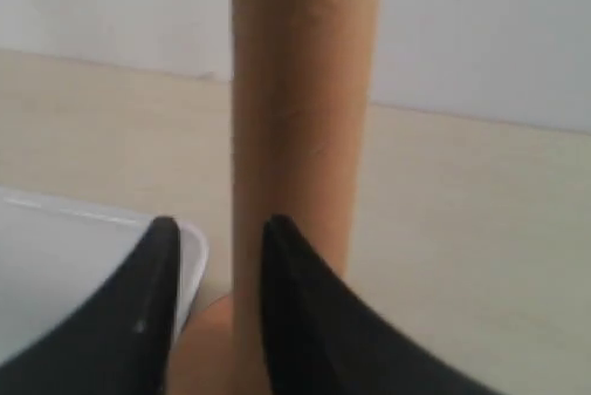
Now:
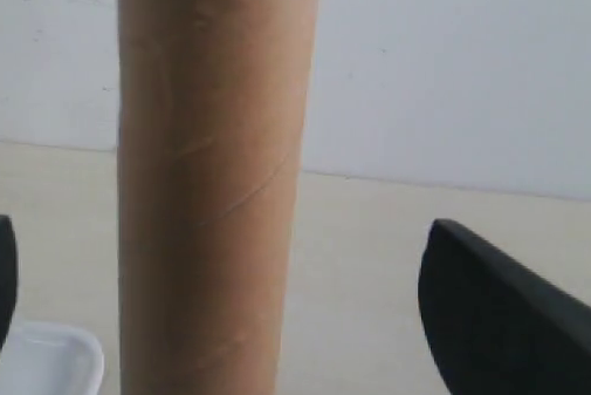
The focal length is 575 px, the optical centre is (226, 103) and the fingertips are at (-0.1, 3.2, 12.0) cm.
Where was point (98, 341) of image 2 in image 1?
[203, 235]
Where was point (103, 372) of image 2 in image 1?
[207, 259]
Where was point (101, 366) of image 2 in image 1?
[205, 254]
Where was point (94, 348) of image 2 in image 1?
[200, 240]
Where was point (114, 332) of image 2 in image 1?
[226, 226]
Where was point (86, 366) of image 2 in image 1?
[193, 253]
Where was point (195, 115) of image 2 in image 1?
[285, 91]
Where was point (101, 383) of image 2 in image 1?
[206, 266]
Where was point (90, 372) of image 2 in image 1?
[197, 257]
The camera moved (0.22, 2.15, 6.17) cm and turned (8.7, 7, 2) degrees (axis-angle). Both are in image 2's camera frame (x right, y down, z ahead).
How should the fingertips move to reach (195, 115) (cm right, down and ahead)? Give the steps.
In image 1: (285, 91)
Lens distortion: small
Corrected for the turn = (285, 91) rotated by (-8.7, -7, -2) degrees = (216, 178)
Parallax in y = 178 − 115 = 63 px
Pixels from centre = 178 − 103 = 75 px
Depth = (focal length × move down − pixels from centre × move ahead) / parallax = (575 × 2.15 − 75 × 6.17) / 63 = (1236.25 − 462.75) / 63 = 773.5 / 63 = 12.3 cm
Right of the camera = (x − centre x) × depth / focal length = (195 − 226) × 12.3 / 575 = -0.7 cm
Down from the camera = (y − centre y) × depth / focal length = (115 − 103) × 12.3 / 575 = 0.3 cm
From the fingertips = (right, down, depth) − fingertips = (-0.7, 0.3, 12.3) − (-0.1, 3.2, 12.0) = (-0.6, -2.9, 0.3) cm
Between the fingers? no
